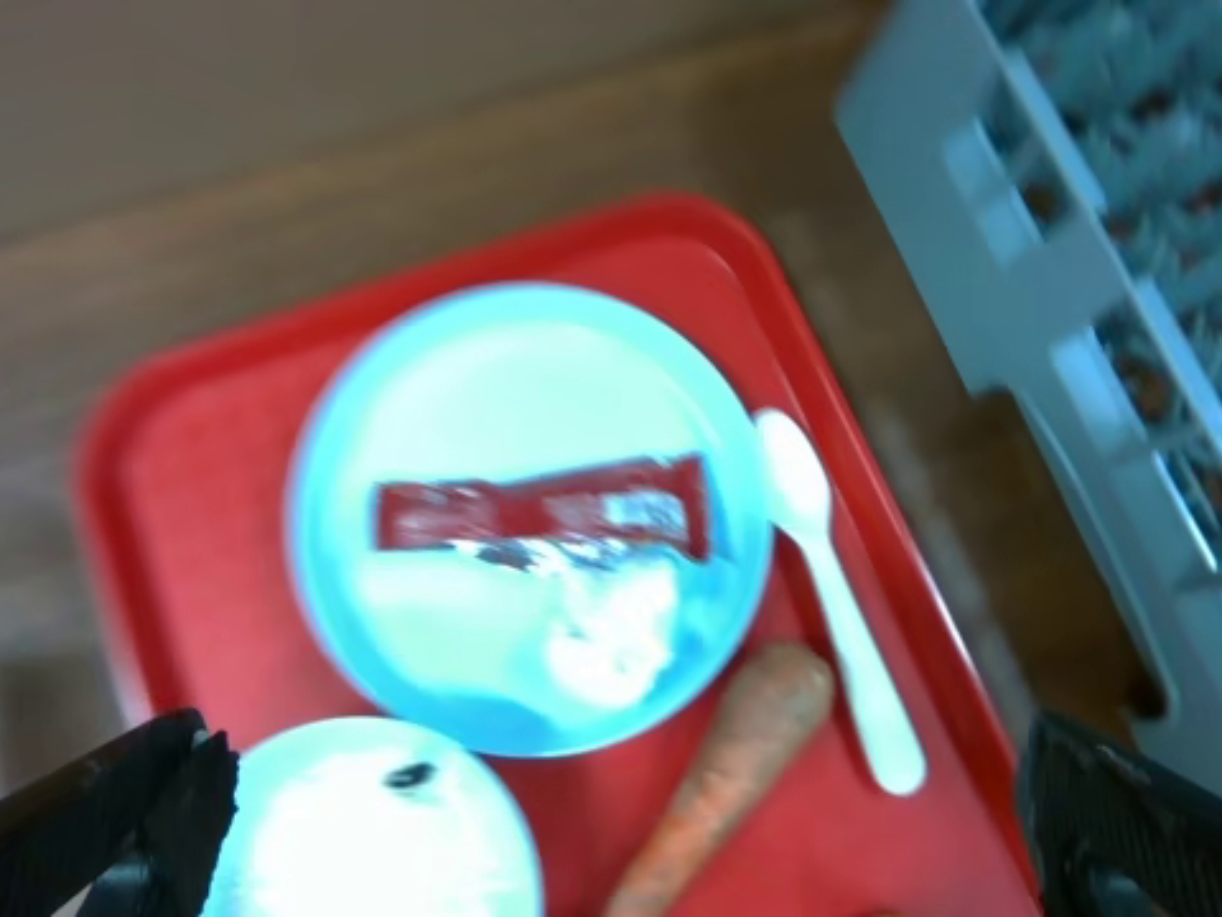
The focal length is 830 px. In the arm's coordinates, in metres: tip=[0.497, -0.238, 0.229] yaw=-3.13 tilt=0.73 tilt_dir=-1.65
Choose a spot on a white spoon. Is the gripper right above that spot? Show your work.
White spoon: at (800, 485)
Where the gripper would land: (571, 710)
Offset right in the picture ≈ 0.092 m
Offset up in the picture ≈ 0.089 m
Picture right, in the arm's axes = (cos(yaw), sin(yaw)) = (cos(-3.13), sin(-3.13)) = (-1.000, -0.012)
Picture up, in the arm's axes = (-sin(yaw), cos(yaw)) = (0.012, -1.000)
Move = offset right × picture right + offset up × picture up = 0.092 × (-1.000, -0.012) + 0.089 × (0.012, -1.000) = (-0.091, -0.090) m
New position = tip + move = (0.497, -0.238) + (-0.091, -0.090) = (0.406, -0.328) m
Distance to move = √((-0.091)² + (-0.090)²) = 0.128 m
Lined up (within 0.02 m)? 0.128 ≥ 0.02, so no
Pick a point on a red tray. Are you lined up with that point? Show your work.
Red tray: at (843, 852)
Where the gripper would land: (571, 710)
Offset right in the picture ≈ 0.106 m
Offset up in the picture ≈ -0.053 m
Picture right, in the arm's axes = (cos(yaw), sin(yaw)) = (cos(-3.13), sin(-3.13)) = (-1.000, -0.012)
Picture up, in the arm's axes = (-sin(yaw), cos(yaw)) = (0.012, -1.000)
Move = offset right × picture right + offset up × picture up = 0.106 × (-1.000, -0.012) + (-0.053) × (0.012, -1.000) = (-0.107, 0.052) m
New position = tip + move = (0.497, -0.238) + (-0.107, 0.052) = (0.390, -0.186) m
Distance to move = √((-0.107)² + 0.052²) = 0.119 m
Lined up (within 0.02 m)? 0.119 ≥ 0.02, so no
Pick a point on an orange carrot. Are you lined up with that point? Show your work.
Orange carrot: at (777, 699)
Where the gripper would land: (571, 710)
Offset right in the picture ≈ 0.073 m
Offset up in the picture ≈ 0.004 m
Picture right, in the arm's axes = (cos(yaw), sin(yaw)) = (cos(-3.13), sin(-3.13)) = (-1.000, -0.012)
Picture up, in the arm's axes = (-sin(yaw), cos(yaw)) = (0.012, -1.000)
Move = offset right × picture right + offset up × picture up = 0.073 × (-1.000, -0.012) + 0.004 × (0.012, -1.000) = (-0.073, -0.005) m
New position = tip + move = (0.497, -0.238) + (-0.073, -0.005) = (0.424, -0.243) m
Distance to move = √((-0.073)² + (-0.005)²) = 0.073 m
Lined up (within 0.02 m)? 0.073 ≥ 0.02, so no
